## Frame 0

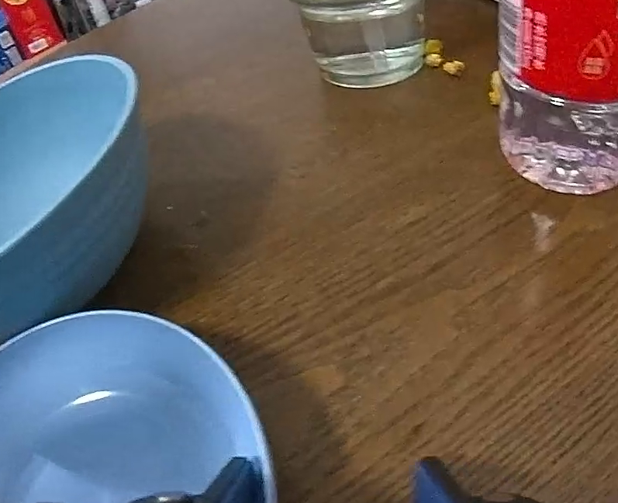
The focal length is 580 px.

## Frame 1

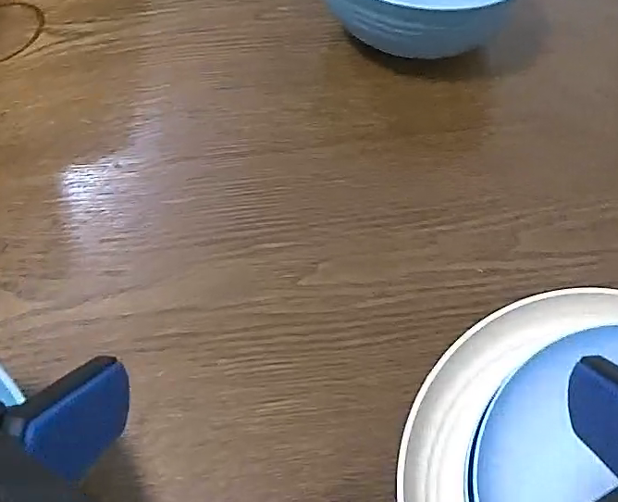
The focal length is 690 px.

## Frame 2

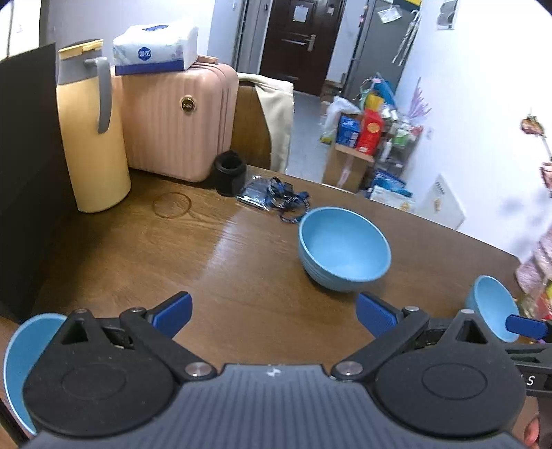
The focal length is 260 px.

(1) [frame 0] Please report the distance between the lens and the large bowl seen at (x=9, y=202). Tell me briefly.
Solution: Roughly 284 millimetres.
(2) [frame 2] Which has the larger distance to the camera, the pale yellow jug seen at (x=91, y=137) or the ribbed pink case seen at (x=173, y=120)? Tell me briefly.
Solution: The ribbed pink case sits farther back.
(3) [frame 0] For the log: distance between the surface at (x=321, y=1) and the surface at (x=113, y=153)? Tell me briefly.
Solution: approx 156 millimetres
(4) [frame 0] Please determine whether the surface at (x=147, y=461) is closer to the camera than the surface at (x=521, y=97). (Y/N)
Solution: Y
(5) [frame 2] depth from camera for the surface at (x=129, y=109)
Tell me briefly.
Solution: Roughly 418 millimetres.
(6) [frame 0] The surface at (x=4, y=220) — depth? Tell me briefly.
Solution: Somewhere near 284 millimetres.
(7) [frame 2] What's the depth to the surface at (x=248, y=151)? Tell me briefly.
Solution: Estimated at 743 millimetres.
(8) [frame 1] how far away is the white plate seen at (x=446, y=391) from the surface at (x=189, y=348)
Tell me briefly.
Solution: The distance is about 131 millimetres.
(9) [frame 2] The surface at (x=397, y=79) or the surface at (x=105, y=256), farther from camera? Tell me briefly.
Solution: The surface at (x=397, y=79) is more distant.
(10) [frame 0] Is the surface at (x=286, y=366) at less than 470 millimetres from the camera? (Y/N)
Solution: Y
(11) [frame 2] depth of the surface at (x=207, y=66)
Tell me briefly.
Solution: Around 403 millimetres.
